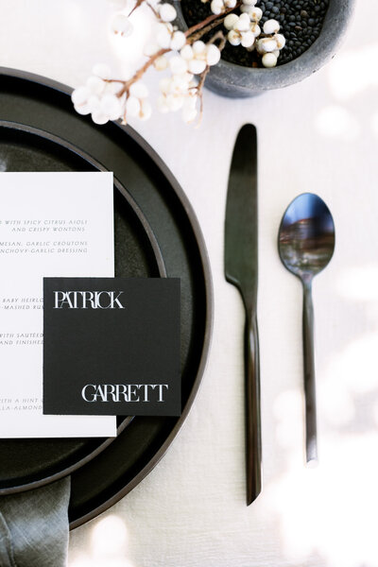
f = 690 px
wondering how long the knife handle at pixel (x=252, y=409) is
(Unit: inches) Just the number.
4.4

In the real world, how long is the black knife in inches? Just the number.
8.9

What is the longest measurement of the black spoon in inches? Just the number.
6.5

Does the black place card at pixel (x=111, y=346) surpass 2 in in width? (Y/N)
Y

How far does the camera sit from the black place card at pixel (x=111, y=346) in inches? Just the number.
16.2

